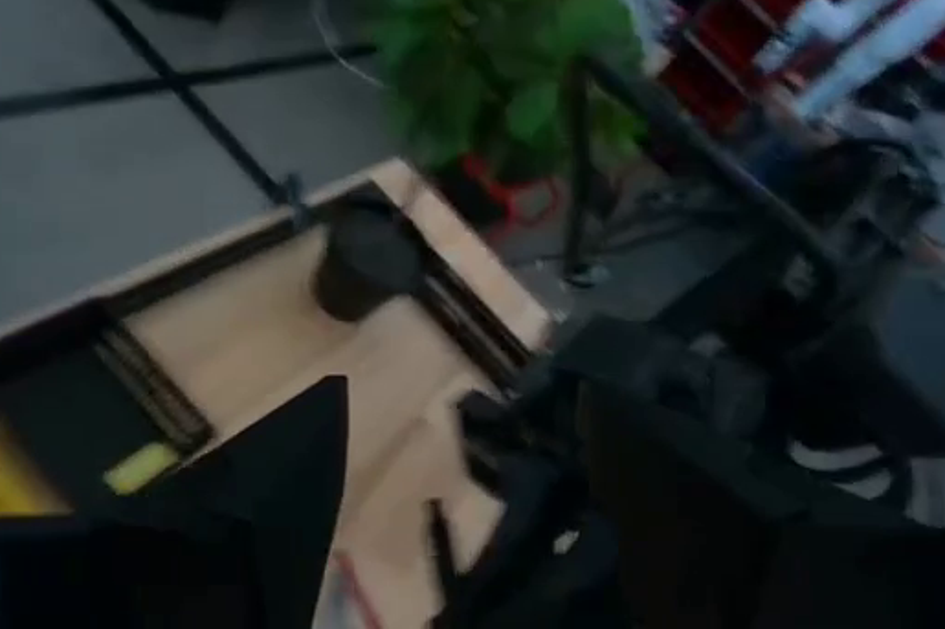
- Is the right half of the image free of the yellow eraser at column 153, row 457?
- Yes
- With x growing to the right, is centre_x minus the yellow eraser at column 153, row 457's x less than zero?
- No
